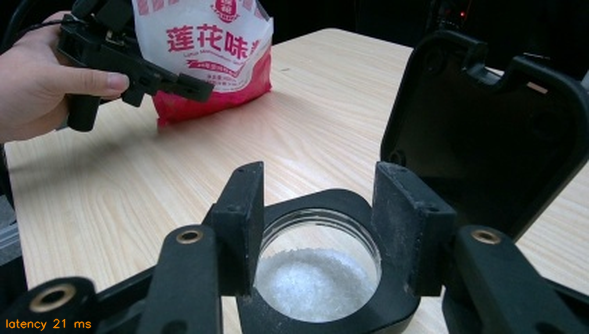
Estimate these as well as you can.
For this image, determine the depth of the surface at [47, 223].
26.8 centimetres
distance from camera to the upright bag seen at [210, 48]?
29.3 centimetres
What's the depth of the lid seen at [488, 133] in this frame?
9.9 centimetres
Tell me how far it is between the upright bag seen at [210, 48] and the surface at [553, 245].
33.2 centimetres
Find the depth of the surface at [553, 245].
22.2 centimetres
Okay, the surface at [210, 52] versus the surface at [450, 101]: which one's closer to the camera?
the surface at [450, 101]
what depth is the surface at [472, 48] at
9.9 centimetres
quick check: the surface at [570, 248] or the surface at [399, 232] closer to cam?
the surface at [399, 232]
